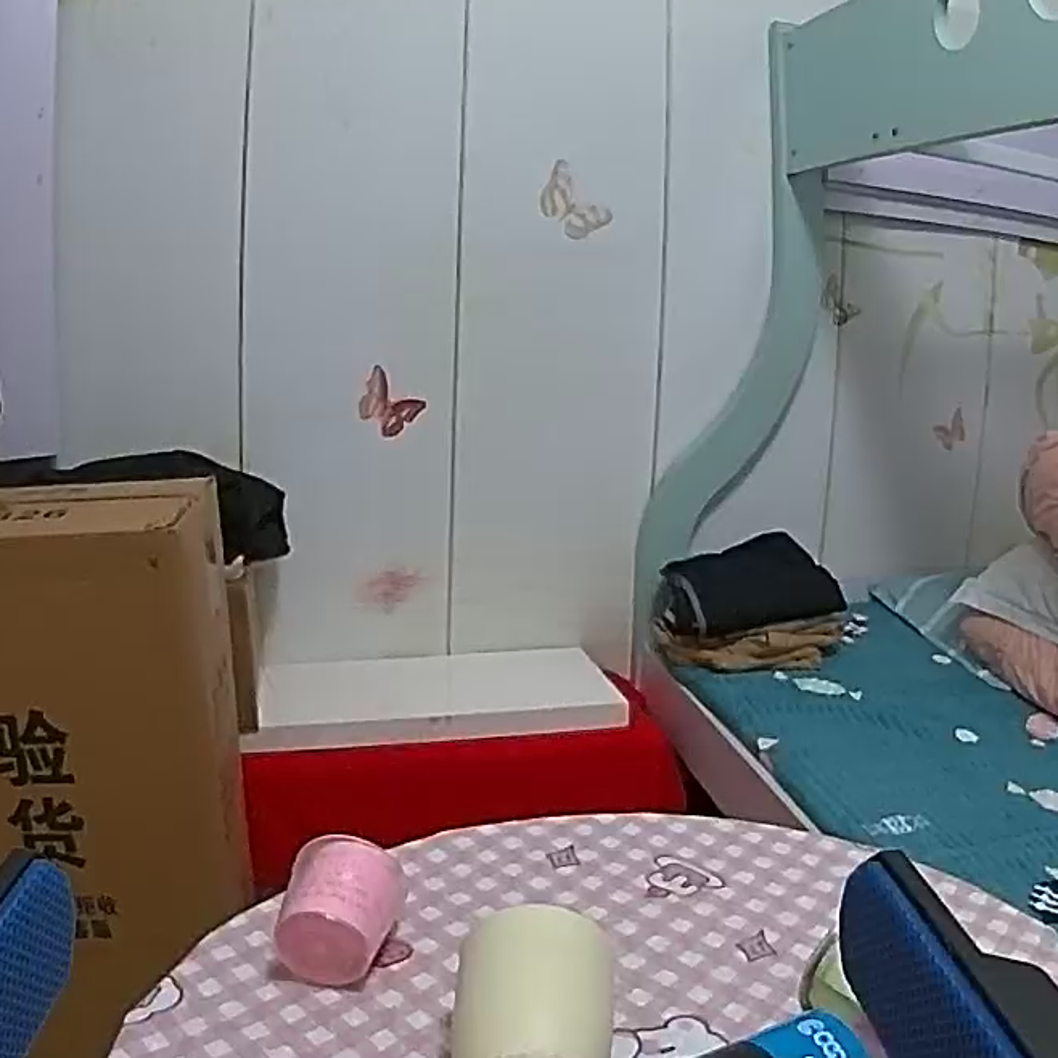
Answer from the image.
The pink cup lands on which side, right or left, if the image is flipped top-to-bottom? left
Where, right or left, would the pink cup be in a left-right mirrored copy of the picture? right
